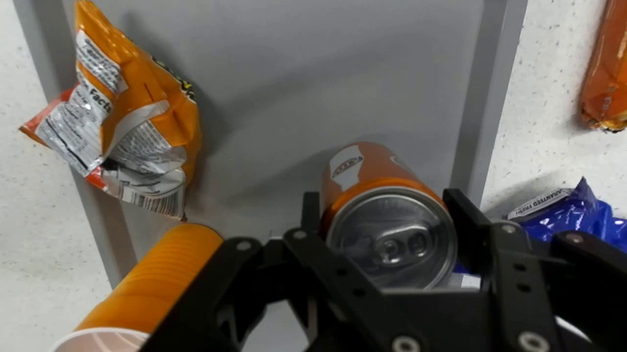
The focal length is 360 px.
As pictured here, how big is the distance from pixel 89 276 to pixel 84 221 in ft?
0.203

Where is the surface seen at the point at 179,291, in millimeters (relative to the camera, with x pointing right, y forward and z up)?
(-89, 234, -75)

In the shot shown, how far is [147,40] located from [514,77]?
24.8 centimetres

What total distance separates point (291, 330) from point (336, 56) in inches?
10.50

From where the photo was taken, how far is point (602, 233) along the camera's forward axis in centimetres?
26.0

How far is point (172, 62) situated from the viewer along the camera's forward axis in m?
0.244

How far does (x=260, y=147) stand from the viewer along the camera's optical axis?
10.67 inches

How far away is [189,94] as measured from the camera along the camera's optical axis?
226mm

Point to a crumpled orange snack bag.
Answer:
(141, 132)

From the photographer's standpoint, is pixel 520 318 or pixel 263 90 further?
pixel 263 90

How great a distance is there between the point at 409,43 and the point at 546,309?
196 mm

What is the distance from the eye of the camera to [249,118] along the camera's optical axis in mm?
261

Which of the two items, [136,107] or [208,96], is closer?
[136,107]

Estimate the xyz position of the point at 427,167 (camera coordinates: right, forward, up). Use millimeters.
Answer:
(86, 277, 7)

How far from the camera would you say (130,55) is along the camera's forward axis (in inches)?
7.80

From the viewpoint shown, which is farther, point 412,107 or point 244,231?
point 244,231

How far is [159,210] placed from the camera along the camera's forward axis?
0.788 ft

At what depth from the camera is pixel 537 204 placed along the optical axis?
0.895 ft
